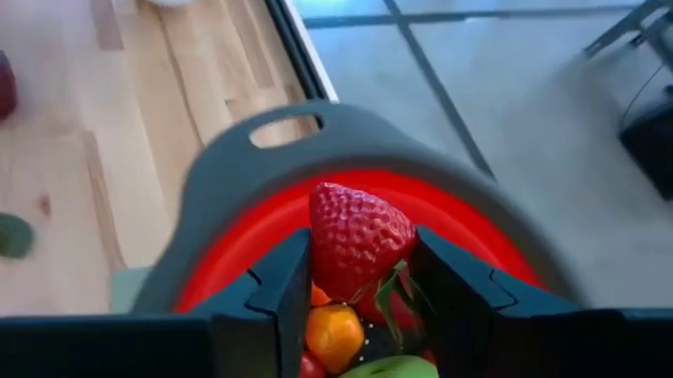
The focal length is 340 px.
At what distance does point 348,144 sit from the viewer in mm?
153

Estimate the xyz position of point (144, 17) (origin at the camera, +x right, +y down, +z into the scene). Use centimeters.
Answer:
(-22.3, -20.3, 40.2)

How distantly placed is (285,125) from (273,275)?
343 millimetres

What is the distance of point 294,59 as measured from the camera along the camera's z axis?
43.9 cm

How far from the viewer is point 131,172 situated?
32.9 centimetres

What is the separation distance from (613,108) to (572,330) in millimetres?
2759

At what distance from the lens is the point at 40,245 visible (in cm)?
28.4

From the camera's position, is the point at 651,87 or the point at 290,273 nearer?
the point at 290,273

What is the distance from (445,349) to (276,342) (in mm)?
40

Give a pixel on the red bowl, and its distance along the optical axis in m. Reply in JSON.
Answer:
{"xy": [237, 261], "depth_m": 0.149}

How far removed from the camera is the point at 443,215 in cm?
18.4

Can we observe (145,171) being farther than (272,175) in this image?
Yes

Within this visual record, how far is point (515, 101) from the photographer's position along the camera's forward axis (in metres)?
1.879

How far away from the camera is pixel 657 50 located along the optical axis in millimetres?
2103

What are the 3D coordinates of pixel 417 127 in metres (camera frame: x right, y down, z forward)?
(0.395, -0.282, 1.593)

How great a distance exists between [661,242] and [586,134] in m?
0.667

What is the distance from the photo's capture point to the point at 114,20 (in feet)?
1.274

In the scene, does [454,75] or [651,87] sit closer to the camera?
[454,75]

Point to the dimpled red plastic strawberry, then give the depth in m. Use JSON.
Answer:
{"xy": [358, 240], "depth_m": 0.094}
